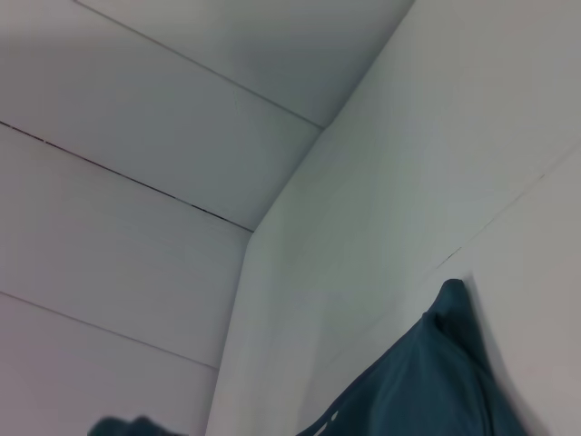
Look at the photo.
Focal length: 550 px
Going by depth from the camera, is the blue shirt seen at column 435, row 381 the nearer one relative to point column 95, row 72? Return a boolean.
true

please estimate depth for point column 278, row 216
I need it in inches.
Close to 46.6 in.

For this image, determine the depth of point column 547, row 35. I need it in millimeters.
Depth: 503 mm.

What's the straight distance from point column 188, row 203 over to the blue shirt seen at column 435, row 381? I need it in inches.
Best guess: 37.2 in.

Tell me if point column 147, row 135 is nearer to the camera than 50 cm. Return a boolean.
false

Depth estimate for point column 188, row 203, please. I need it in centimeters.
Looks like 128.9 cm.

